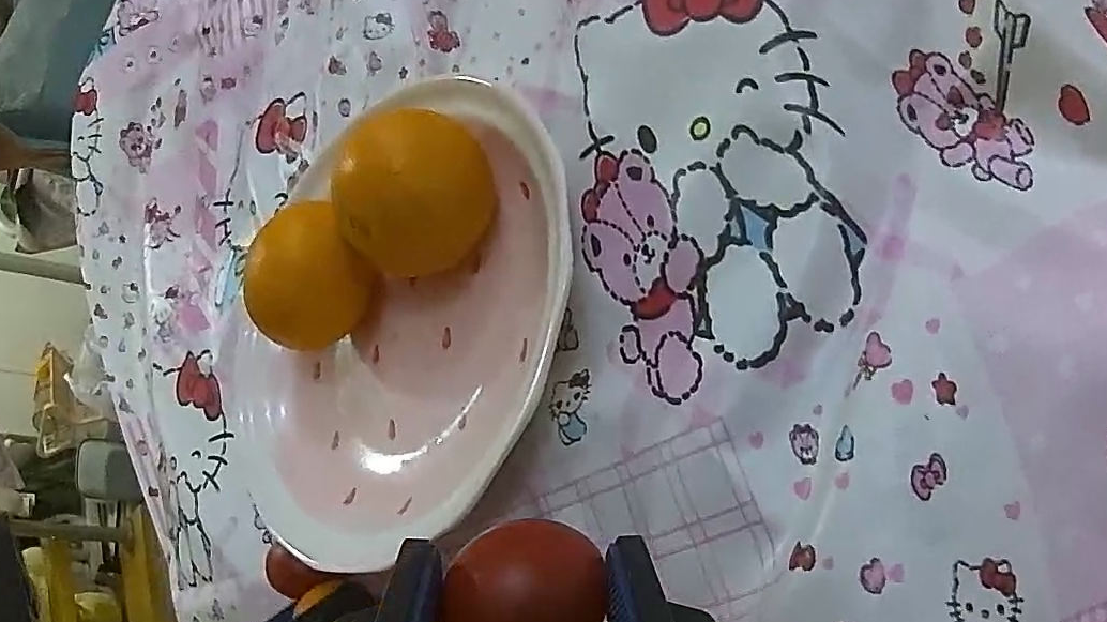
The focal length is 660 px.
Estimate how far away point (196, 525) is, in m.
0.325
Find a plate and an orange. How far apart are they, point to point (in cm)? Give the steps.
Plate: at (374, 439), depth ≈ 26.9 cm
Orange: at (409, 188), depth ≈ 21.5 cm
Offset across the image ≈ 9.1 cm
Depth offset = 26.9 - 21.5 = 5.4 cm
Straight-line distance = √(offset across the image² + depth offset²) = √(9.1² + 5.4²) = 10.6 cm
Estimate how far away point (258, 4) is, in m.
0.404
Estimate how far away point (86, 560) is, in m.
1.754
